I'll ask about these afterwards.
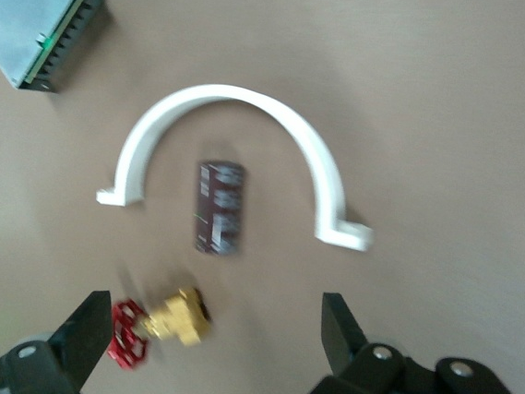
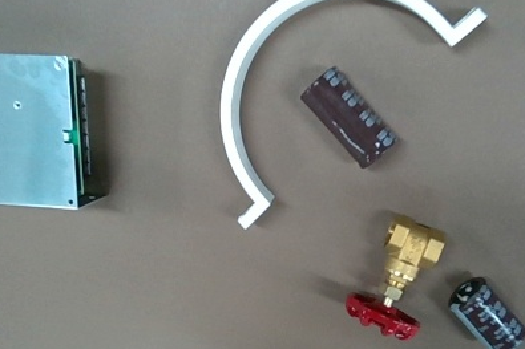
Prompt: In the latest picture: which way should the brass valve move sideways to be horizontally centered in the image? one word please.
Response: left

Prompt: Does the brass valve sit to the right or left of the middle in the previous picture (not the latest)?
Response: left

